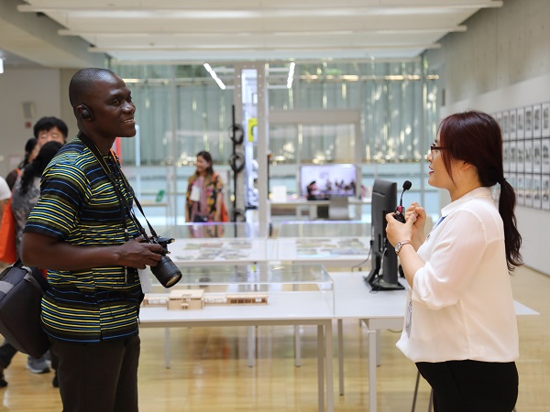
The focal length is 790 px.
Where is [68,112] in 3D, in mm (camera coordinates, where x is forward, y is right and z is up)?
(15855, -4134, 1879)

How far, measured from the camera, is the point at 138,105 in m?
18.5

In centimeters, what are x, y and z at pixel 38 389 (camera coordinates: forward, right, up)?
(506, -151, -117)

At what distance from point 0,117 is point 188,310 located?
1320 centimetres

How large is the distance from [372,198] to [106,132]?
2.69 meters

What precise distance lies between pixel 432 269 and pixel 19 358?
449 centimetres

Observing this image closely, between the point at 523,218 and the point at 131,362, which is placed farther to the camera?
the point at 523,218

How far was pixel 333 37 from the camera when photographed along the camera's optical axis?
50.1ft

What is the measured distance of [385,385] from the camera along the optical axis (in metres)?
5.05

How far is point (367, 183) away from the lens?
1907cm

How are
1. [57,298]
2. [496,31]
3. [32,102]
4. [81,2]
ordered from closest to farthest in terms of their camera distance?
[57,298], [81,2], [496,31], [32,102]

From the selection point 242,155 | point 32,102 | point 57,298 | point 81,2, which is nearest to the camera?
point 57,298

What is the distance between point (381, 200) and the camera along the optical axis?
4383 mm

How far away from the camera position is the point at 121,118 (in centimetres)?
220

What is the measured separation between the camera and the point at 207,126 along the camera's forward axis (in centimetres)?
1865

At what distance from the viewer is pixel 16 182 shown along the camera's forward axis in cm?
497

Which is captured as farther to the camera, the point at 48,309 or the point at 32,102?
the point at 32,102

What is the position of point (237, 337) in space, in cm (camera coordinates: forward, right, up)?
(661, -31, -110)

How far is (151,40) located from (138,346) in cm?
1364

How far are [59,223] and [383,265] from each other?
2524 millimetres

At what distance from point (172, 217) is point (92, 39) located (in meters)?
4.43

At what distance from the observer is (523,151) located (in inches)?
437

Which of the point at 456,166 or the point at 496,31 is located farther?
the point at 496,31
